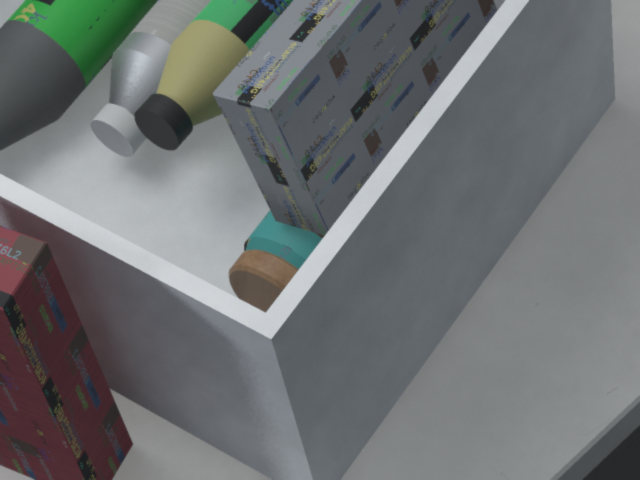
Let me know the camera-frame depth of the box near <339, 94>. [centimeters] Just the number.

113.6

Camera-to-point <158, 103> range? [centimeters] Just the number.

120.7

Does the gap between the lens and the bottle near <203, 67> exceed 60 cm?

Yes.

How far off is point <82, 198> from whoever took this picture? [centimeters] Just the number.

129.0

